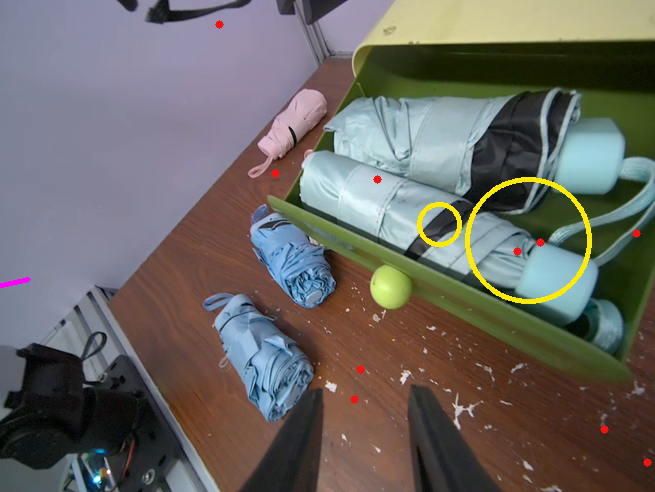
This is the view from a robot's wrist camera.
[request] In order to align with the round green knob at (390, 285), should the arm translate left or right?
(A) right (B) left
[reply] (A) right
